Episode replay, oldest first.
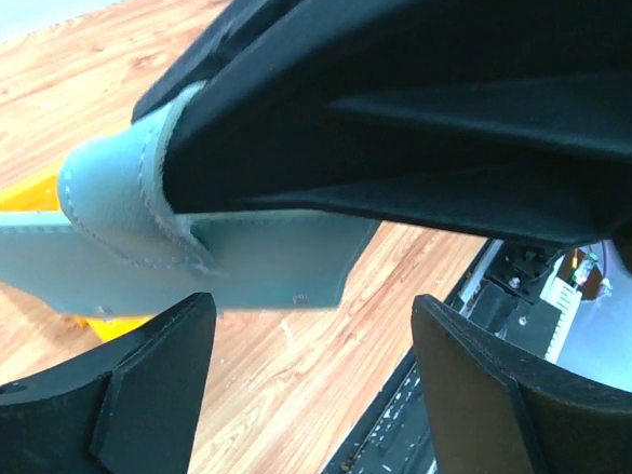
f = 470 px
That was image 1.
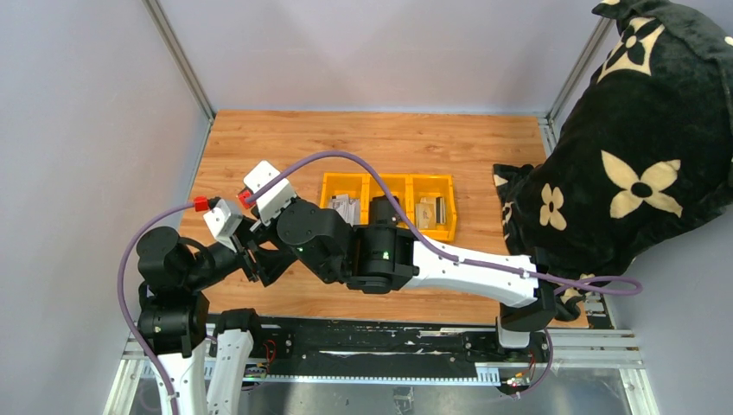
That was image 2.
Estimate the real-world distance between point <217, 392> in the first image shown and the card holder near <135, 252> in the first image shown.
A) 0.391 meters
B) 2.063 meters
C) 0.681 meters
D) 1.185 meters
A
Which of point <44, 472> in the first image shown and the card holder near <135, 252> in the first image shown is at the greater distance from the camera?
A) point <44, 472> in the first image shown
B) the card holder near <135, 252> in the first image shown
B
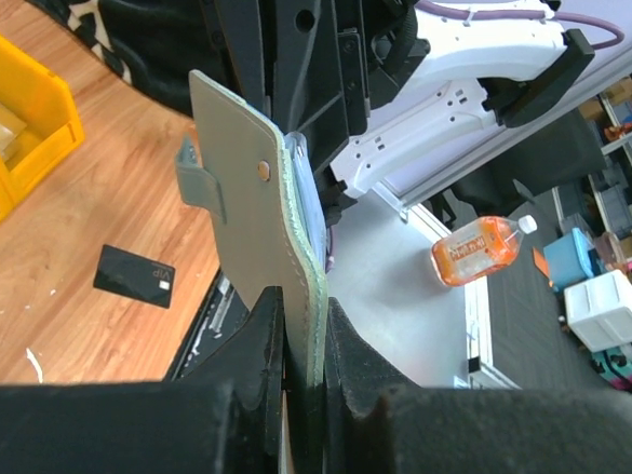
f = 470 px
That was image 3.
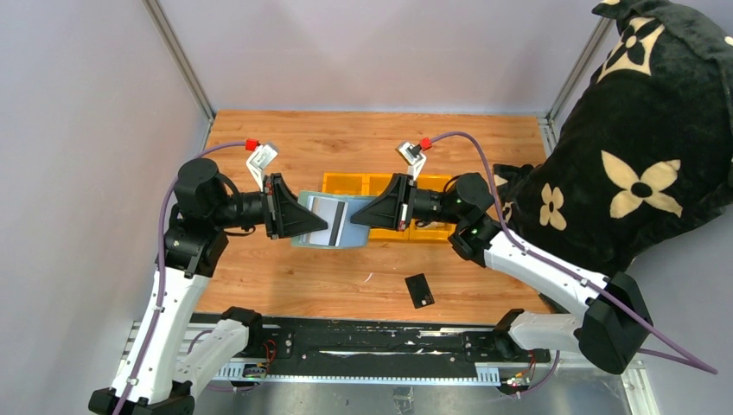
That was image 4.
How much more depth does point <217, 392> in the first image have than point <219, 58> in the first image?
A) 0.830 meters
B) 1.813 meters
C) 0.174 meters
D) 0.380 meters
D
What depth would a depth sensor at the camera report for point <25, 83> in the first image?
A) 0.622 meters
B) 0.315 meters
A
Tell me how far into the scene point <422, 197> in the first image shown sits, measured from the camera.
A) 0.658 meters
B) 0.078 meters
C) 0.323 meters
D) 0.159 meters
B
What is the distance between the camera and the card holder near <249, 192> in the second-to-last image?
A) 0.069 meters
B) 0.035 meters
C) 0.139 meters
C
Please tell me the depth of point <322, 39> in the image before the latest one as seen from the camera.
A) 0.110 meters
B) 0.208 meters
B
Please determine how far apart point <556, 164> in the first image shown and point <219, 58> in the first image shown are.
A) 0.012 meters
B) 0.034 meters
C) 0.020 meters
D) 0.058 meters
D
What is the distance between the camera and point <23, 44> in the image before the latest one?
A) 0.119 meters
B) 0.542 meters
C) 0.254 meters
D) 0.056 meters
B
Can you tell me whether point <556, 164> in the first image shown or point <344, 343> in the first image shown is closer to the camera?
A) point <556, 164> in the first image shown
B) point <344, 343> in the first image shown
A
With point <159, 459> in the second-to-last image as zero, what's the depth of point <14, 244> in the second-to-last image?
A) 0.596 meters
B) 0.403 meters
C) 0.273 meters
B
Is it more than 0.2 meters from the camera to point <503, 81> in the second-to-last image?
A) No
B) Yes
B
